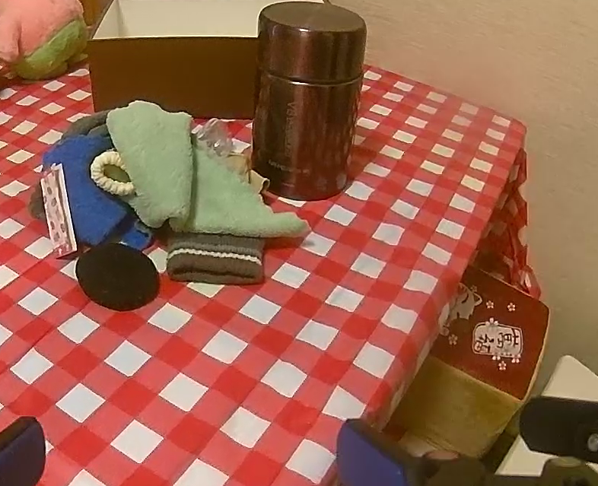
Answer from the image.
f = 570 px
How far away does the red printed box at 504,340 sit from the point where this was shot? Approximately 81.7 centimeters.
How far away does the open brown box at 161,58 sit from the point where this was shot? Approximately 66.7 centimeters.
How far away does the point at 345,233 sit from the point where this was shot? Approximately 57.6 centimeters.
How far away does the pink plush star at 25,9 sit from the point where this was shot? Approximately 72.7 centimeters.
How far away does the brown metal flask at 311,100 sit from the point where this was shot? Approximately 54.4 centimeters.
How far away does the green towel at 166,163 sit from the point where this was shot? Approximately 50.2 centimeters.
